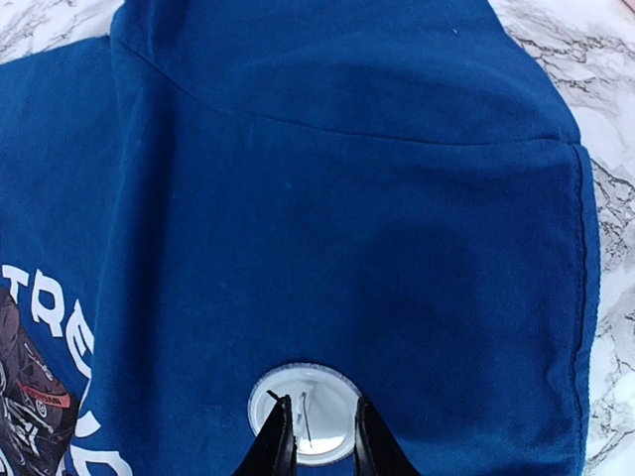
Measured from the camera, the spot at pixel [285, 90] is 0.111 metres away.
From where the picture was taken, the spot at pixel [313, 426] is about 0.107 metres away.
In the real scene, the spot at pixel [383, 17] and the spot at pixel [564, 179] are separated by 0.087 metres, point to point.
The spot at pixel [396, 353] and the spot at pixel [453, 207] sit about 0.051 metres from each other.
